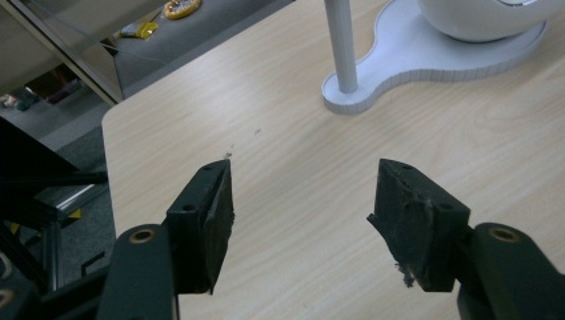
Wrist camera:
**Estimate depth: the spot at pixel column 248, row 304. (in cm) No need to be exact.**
24 cm

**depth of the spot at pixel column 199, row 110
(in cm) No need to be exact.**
40 cm

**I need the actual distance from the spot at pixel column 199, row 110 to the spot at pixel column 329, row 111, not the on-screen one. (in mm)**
182 mm

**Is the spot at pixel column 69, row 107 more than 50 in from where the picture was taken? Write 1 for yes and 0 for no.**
1

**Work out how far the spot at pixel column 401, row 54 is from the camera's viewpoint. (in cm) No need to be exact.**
33 cm

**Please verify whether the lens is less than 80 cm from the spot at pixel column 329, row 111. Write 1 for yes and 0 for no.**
1

